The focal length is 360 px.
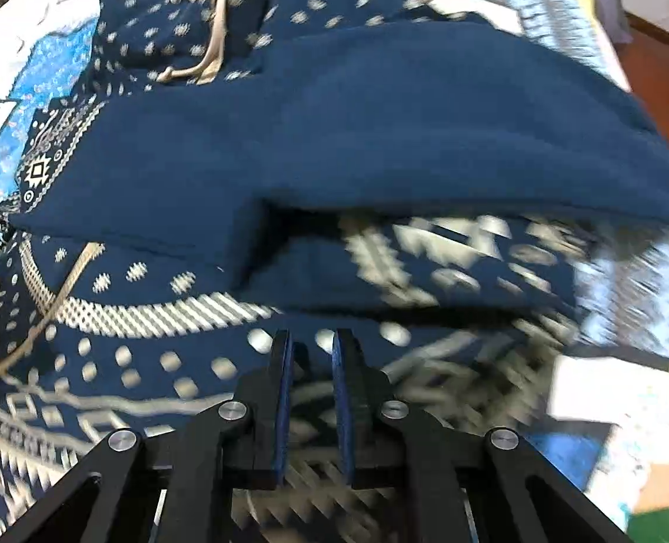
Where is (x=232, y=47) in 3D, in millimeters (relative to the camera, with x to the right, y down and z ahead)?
(-72, -160, 216)

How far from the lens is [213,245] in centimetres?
16.1

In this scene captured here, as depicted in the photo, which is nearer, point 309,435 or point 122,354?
point 309,435

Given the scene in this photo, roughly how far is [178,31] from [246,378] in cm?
26.2

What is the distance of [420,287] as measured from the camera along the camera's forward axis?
122 millimetres

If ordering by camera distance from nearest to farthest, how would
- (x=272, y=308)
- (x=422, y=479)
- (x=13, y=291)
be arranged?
(x=422, y=479) → (x=272, y=308) → (x=13, y=291)

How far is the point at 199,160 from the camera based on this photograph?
18.3 cm

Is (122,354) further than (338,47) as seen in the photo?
No

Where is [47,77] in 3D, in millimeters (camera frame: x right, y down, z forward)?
(-370, -246, 306)

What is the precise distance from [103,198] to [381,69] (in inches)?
7.18

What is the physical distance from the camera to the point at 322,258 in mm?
135

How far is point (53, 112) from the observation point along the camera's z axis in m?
0.280

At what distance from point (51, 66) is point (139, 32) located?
0.783ft

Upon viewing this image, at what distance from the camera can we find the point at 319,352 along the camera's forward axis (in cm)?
13.0

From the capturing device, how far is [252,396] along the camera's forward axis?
0.275ft

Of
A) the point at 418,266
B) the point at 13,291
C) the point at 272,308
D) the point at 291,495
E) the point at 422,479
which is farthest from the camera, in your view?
the point at 13,291

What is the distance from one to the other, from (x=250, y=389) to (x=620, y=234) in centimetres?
17.4

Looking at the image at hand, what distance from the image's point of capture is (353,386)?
3.49 inches

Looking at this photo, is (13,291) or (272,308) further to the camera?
(13,291)

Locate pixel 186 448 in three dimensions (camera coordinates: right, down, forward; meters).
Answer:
(-0.029, 0.037, 0.063)

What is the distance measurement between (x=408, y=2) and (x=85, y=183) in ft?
0.820

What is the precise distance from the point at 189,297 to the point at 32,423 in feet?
0.323

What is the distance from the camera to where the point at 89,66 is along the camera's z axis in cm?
26.0
